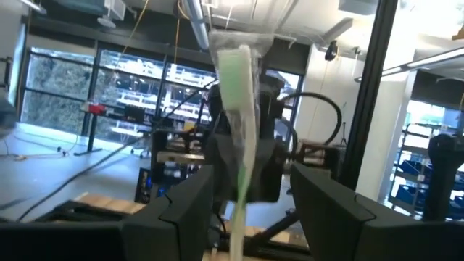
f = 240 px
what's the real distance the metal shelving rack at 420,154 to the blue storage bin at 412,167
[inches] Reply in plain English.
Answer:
A straight line from the metal shelving rack at 420,154 to the blue storage bin at 412,167 would be 10.7 inches long.
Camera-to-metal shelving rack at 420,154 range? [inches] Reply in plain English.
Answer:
The distance from the camera to the metal shelving rack at 420,154 comes out to 155.6 inches.
